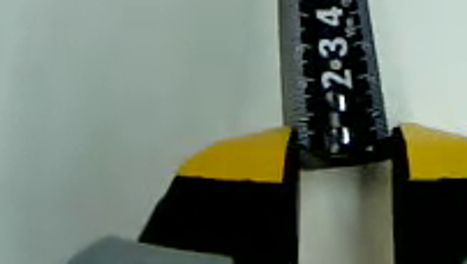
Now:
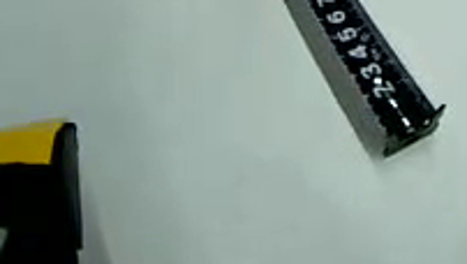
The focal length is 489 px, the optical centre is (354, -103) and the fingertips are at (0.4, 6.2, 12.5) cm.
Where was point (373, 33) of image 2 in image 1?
out of view
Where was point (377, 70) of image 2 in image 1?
[342, 50]
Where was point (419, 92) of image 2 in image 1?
[380, 101]
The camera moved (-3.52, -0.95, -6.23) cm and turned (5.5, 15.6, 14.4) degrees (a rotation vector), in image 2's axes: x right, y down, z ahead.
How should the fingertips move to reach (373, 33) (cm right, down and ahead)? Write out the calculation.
Match in image 1: out of view, so can't triangulate
Estimated depth ≈ 19.7 cm
Right of the camera = (x − centre x) × depth ÷ focal length = (373 − 354) × 19.7 ÷ 489 = 0.8 cm
Down from the camera = (y − centre y) × depth ÷ focal length = (33 − (-103)) × 19.7 ÷ 489 = 5.5 cm
Offset = (right, down, depth) − fingertips = (0.8, 5.5, 19.7) − (0.4, 6.2, 12.5) = (0.4, -0.7, 7.2) cm
Between the fingers? no
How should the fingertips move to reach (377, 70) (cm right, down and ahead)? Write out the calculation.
Match in image 1: (342, 50)
Lens distortion: small
Corrected for the turn = (342, 50) rotated by (-5.5, -15.6, -14.4) degrees = (251, 125)
Disparity in x = 251 − 377 = -126 px
Pixels from centre = 251 − 354 = -103 px
Depth = (focal length × move right − pixels from centre × move ahead) ÷ disparity = (489 × (-3.52) − (-103) × (-6.23)) ÷ (-126) = (-1721.28 − 641.69) ÷ (-126) = -2362.97 ÷ (-126) = 18.8 cm
Right of the camera ≈ 1.0 cm
Down from the camera ≈ 6.9 cm
Offset = (right, down, depth) − fingertips = (1.0, 6.9, 18.8) − (0.4, 6.2, 12.5) = (0.6, 0.7, 6.3) cm
Between the fingers? no
